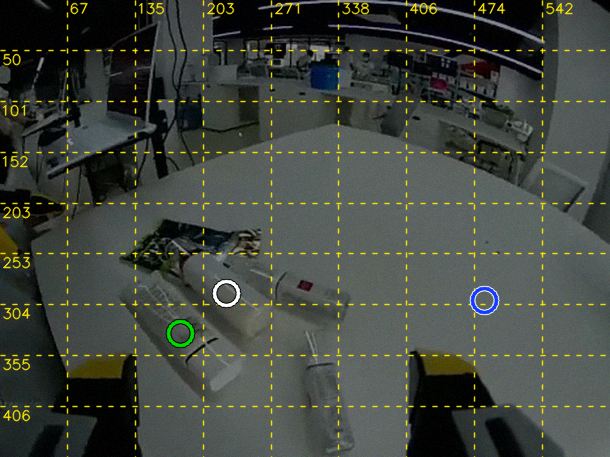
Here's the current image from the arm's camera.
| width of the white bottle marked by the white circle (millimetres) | 45 |
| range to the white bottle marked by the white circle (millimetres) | 282 |
